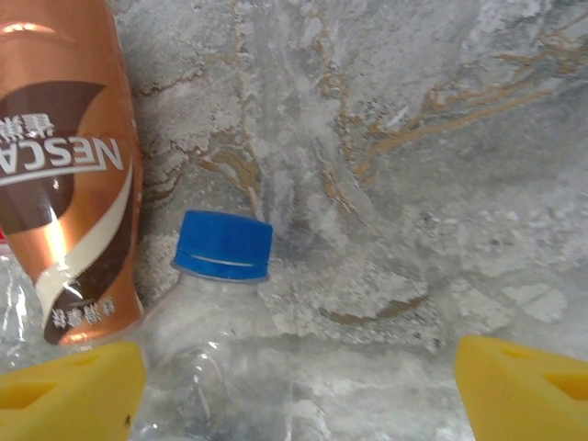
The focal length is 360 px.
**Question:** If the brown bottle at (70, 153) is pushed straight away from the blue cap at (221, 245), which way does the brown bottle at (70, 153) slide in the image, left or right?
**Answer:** left

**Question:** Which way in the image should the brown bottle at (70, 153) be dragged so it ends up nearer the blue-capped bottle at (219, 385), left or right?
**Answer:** right

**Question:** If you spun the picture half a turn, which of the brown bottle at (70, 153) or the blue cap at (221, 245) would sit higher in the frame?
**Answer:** the blue cap

